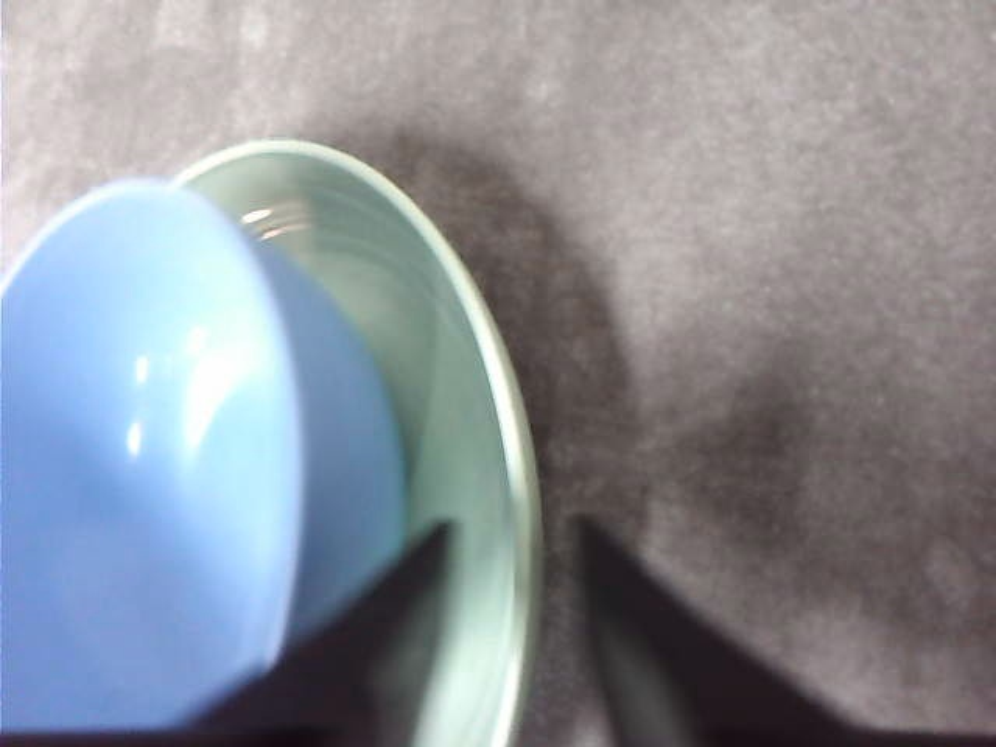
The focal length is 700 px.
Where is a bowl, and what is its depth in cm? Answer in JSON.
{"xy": [305, 198], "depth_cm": 18.6}
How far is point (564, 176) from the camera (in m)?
0.16
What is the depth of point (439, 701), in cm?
15.3
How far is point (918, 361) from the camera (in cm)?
11.5
